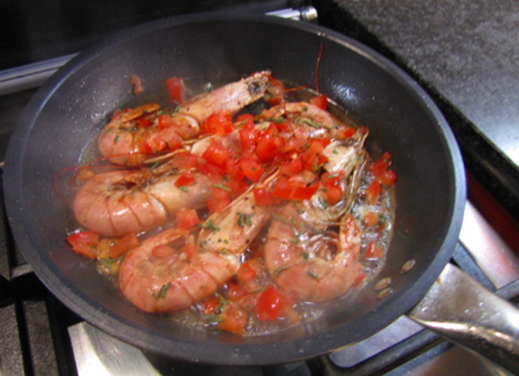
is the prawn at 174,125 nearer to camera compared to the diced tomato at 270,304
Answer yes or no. No.
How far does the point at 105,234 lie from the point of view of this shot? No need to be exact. Approximately 317 millimeters.
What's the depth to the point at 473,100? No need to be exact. Approximately 376 millimeters.
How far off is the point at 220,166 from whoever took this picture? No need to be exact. Approximately 332 millimeters.
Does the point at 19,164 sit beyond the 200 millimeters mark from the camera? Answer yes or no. Yes.
